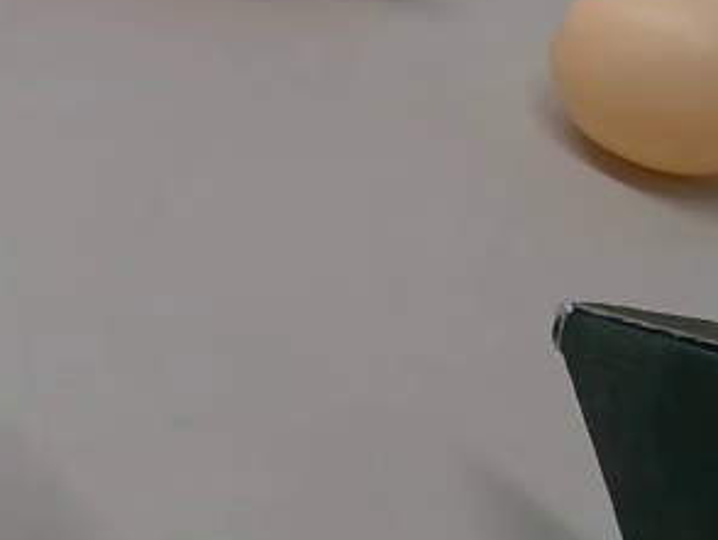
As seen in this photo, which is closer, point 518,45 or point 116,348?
point 116,348

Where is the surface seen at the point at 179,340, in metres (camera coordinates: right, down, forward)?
(-0.027, 0.011, 0.143)

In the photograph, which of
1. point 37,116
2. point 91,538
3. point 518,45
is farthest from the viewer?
point 518,45

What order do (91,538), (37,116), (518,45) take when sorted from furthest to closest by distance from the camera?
(518,45) > (37,116) > (91,538)

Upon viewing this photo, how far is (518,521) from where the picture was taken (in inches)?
4.91

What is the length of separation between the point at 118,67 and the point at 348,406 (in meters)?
0.102

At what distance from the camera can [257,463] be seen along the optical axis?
0.419 ft

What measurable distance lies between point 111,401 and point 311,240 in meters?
0.049

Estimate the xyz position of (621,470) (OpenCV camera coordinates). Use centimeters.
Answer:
(2.5, 1.9, 9.7)

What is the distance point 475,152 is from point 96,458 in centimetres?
10.1

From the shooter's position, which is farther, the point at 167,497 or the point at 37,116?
the point at 37,116

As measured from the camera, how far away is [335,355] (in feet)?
0.476

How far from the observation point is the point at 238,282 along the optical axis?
0.507 ft

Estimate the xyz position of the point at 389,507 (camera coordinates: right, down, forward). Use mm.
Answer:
(4, 30, 125)

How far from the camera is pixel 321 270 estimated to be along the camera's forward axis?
0.160 meters

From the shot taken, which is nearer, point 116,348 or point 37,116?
point 116,348

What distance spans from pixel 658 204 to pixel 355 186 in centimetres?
5.6

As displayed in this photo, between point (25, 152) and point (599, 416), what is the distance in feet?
0.387

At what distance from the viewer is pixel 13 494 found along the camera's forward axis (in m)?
0.116

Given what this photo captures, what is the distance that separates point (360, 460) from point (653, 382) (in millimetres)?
50

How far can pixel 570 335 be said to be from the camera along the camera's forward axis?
0.106 m

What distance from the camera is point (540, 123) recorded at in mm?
203

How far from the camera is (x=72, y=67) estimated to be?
199mm
